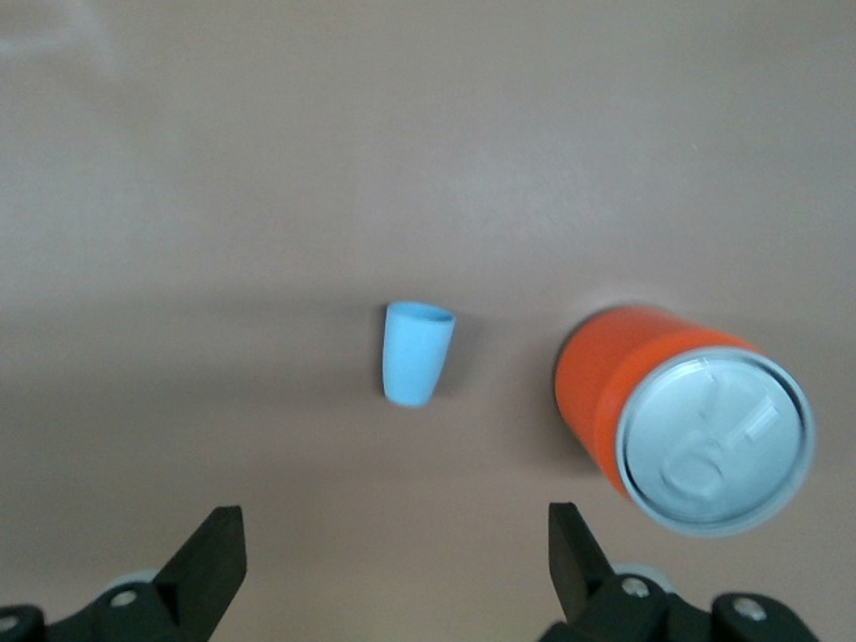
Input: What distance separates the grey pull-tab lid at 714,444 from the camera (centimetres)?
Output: 43.4
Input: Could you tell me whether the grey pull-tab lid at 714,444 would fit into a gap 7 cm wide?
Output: no
